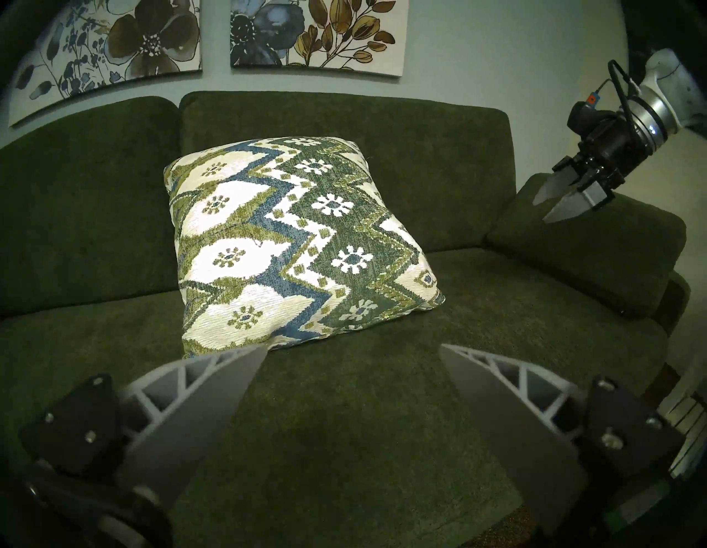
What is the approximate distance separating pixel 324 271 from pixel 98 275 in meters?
0.52

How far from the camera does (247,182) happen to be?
373 millimetres

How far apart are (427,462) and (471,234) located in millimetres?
679

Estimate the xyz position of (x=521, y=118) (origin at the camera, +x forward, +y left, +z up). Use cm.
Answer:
(120.5, -85.0, 79.1)

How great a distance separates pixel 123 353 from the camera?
372mm

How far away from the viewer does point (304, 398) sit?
333mm

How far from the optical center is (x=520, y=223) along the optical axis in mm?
711

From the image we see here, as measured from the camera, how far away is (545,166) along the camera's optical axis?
1.42 m

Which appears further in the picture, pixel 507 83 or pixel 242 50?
pixel 507 83

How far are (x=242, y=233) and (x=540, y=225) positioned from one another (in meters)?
0.71

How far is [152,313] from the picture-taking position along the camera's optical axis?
47.6 cm

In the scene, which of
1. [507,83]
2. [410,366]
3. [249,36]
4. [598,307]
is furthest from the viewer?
[507,83]

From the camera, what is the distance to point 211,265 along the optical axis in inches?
13.09

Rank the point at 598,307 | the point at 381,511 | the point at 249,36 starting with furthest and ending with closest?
the point at 249,36, the point at 598,307, the point at 381,511

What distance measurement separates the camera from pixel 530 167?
54.45 inches

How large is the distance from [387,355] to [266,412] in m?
0.19

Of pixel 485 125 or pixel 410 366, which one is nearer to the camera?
pixel 410 366

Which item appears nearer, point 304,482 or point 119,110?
point 304,482

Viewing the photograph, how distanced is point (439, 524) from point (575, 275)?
23.55 inches

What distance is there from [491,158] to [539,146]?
0.89 m

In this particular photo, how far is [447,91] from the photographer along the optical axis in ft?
3.38

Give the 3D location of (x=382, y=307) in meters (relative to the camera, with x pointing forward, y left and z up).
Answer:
(0.414, -0.046, -0.051)

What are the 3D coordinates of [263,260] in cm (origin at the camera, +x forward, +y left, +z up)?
(33.7, 11.3, 1.8)
